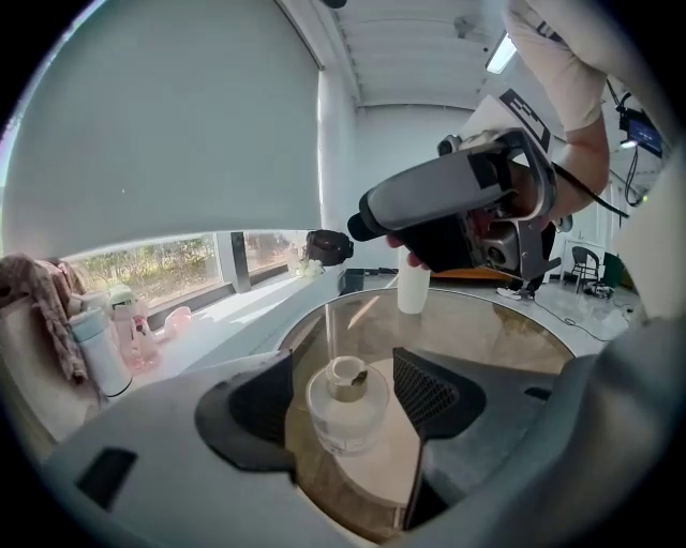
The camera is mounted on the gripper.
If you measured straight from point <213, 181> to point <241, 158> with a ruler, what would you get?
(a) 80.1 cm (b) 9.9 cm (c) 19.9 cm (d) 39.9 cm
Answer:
c
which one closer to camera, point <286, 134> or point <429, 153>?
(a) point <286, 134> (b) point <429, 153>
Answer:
a
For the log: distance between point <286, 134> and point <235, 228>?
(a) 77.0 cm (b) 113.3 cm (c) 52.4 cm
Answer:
a
